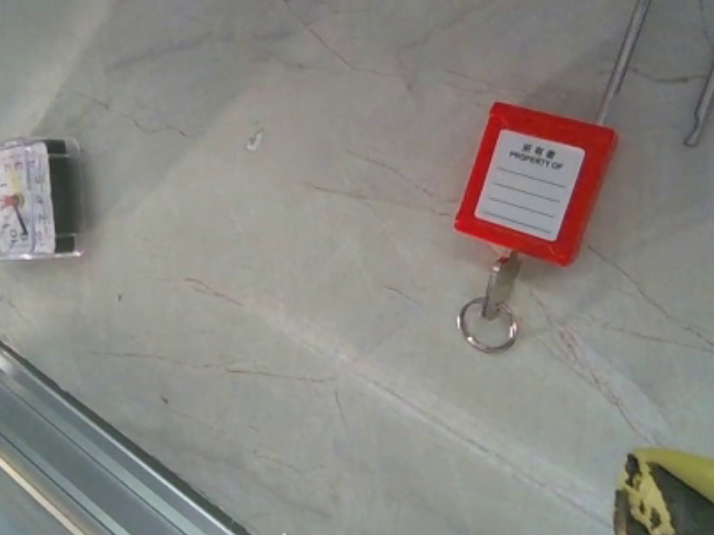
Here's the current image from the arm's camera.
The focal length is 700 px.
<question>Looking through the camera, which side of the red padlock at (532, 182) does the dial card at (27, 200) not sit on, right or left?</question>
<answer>right</answer>
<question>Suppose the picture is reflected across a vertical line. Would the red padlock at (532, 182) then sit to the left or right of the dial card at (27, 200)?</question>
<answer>left</answer>
